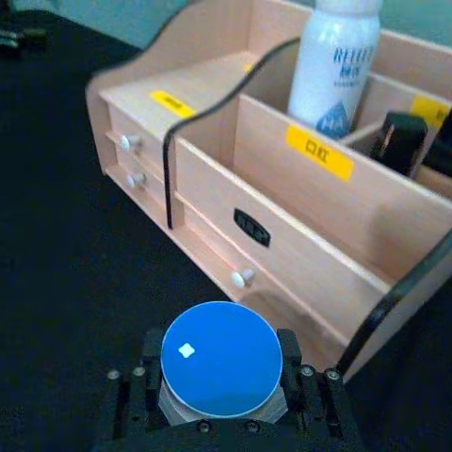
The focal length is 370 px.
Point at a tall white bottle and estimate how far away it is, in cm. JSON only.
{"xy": [336, 66], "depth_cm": 21.0}
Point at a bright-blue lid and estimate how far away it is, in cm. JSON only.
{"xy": [221, 356], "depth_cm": 14.3}
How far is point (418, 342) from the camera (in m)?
0.24
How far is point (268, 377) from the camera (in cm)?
13.9
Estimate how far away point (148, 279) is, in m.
0.28
